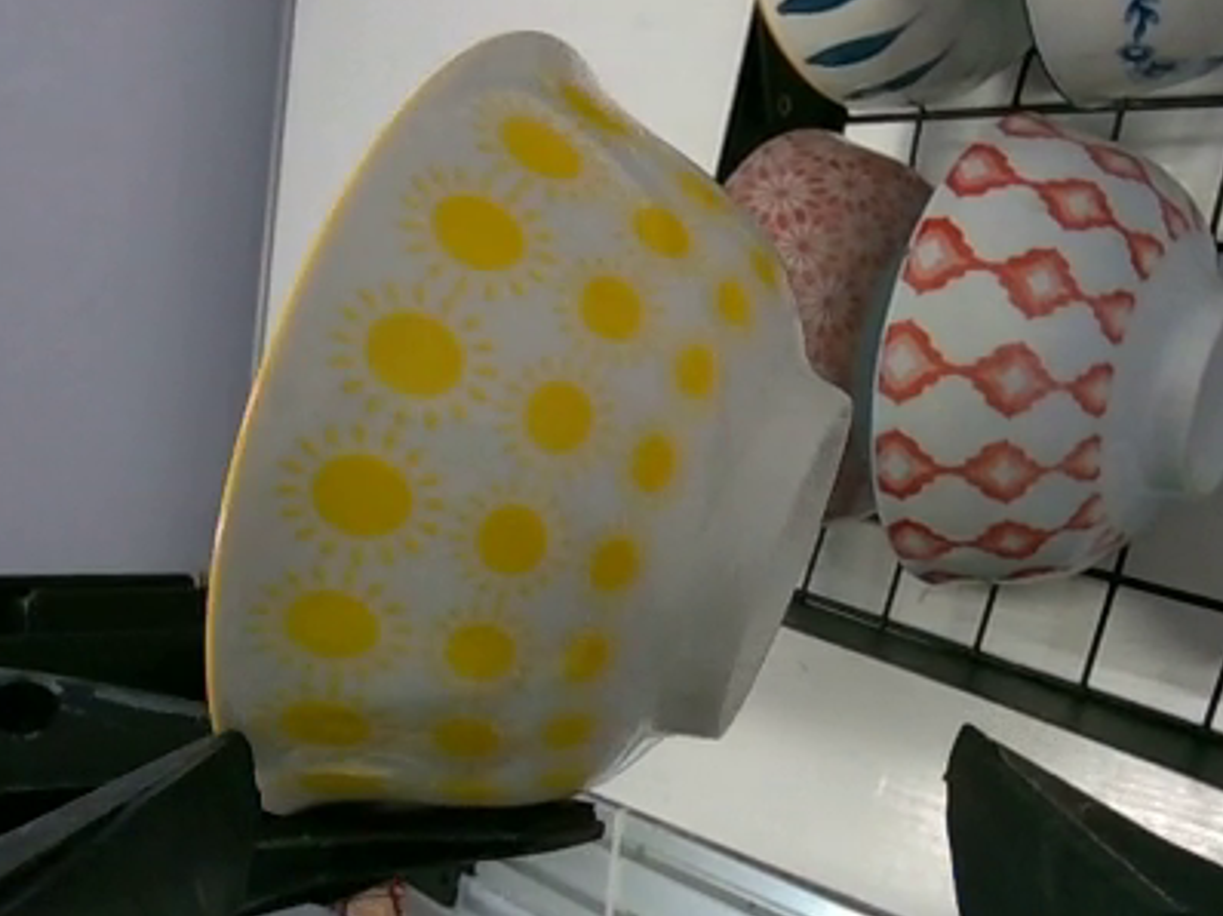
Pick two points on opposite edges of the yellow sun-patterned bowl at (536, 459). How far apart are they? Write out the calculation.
Physical size ≈ 9.4 cm
Edges: (391, 799), (666, 148)
Apparent size = √((666 − 391)² + (799 − 148)²) = 707 px
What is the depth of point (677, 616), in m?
0.156
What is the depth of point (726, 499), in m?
0.156
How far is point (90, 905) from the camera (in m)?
0.106
